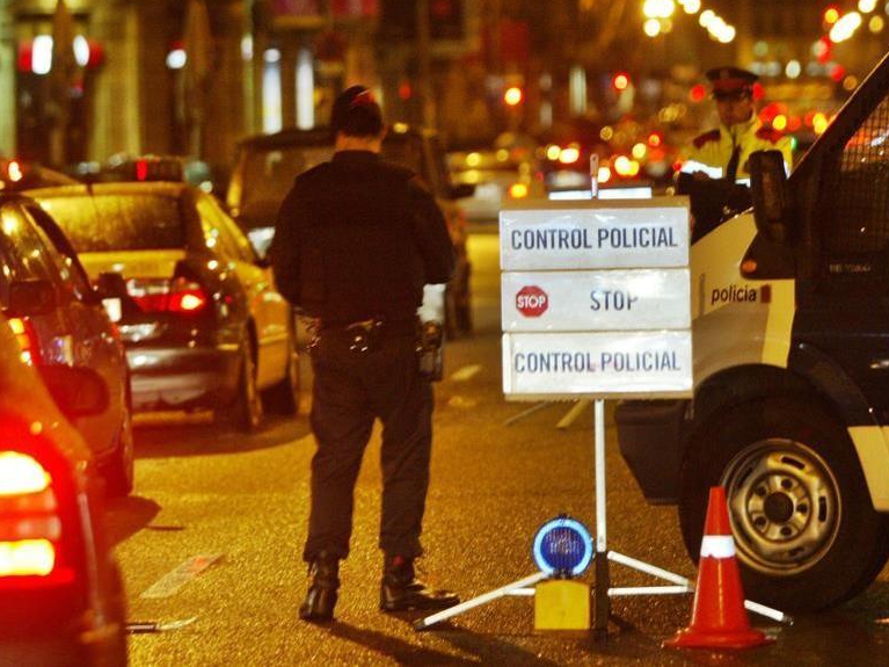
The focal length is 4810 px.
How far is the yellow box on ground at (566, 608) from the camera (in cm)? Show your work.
Endpoints: (533, 605), (591, 605)
True size ≈ 19.4 cm
Apparent size = 591 - 533 = 58 px
Distance = focal length · true size / apparent size = 4810 · 19.4 / 58 = 1608.9 cm
